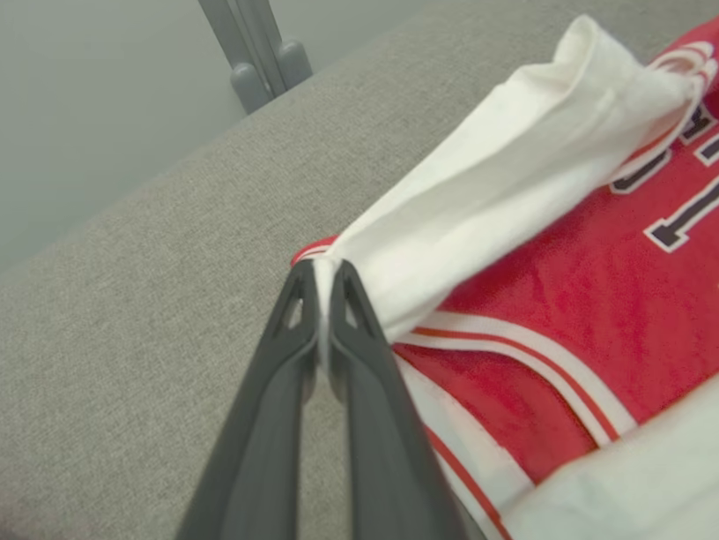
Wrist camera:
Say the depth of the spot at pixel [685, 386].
0.158 m
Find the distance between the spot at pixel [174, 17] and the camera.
0.472 m
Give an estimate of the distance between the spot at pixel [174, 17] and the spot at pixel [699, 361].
0.562 m
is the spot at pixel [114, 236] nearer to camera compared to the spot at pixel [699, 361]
no
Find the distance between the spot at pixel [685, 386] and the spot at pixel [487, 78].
0.186 m
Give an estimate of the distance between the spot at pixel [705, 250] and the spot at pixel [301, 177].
0.185 m
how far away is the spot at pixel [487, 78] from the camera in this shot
0.259 m
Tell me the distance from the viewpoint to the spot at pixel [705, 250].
0.179 m
